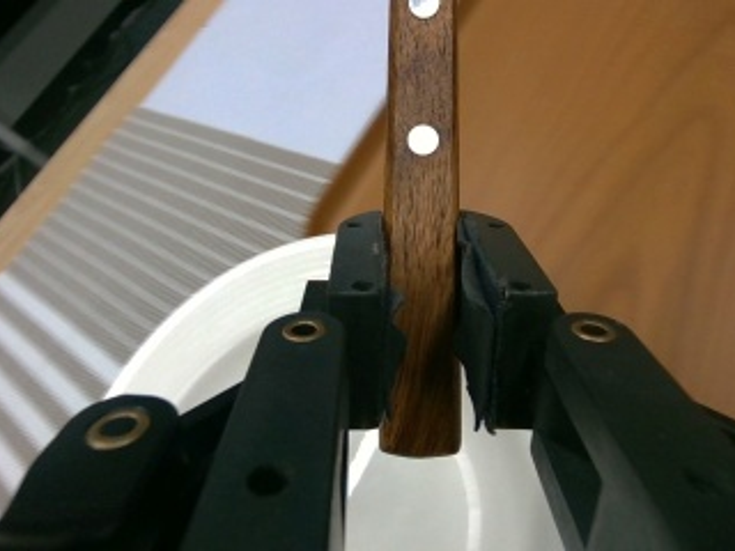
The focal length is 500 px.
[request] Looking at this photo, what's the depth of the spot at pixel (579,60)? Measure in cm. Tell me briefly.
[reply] The camera is separated from the spot at pixel (579,60) by 23.9 cm.
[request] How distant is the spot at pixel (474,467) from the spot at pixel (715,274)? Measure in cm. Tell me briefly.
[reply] The spot at pixel (715,274) and the spot at pixel (474,467) are 10.9 cm apart.
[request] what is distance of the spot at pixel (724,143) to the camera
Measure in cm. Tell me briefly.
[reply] The range from the camera to the spot at pixel (724,143) is 19.2 cm.
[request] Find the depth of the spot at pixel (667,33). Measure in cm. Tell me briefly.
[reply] The z-distance from the camera to the spot at pixel (667,33) is 22.7 cm.
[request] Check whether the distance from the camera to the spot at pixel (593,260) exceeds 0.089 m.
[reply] Yes.
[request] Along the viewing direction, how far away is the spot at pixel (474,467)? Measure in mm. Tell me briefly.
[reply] The depth of the spot at pixel (474,467) is 170 mm.
